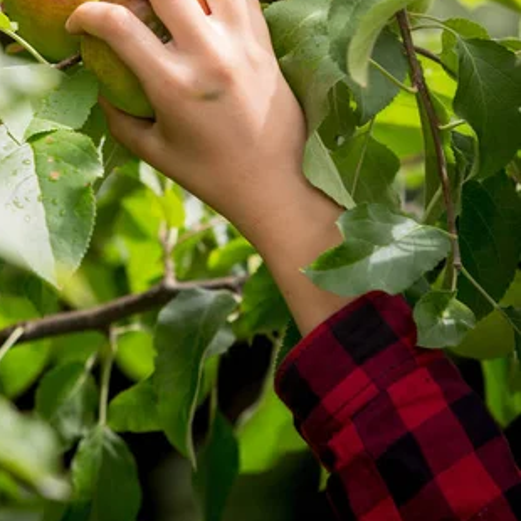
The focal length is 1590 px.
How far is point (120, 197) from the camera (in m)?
1.242
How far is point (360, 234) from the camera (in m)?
0.819
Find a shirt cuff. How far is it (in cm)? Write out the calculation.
Position in the image: (348, 363)
Endpoints: (293, 412), (410, 308)
Apparent size = √((410 − 293)² + (412 − 308)²) = 157 px
Real size ≈ 8.6 cm
Distance from the camera = focal length × real size / apparent size = 1590 × 8.6 / 157 = 87.1 cm
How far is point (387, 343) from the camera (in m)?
0.868
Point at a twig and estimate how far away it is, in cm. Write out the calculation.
Position in the image: (437, 142)
Endpoints: (404, 10), (454, 289)
Apparent size = √((454 − 404)² + (289 − 10)²) = 283 px
Real size ≈ 15.3 cm
Distance from the camera = focal length × real size / apparent size = 1590 × 15.3 / 283 = 86.0 cm
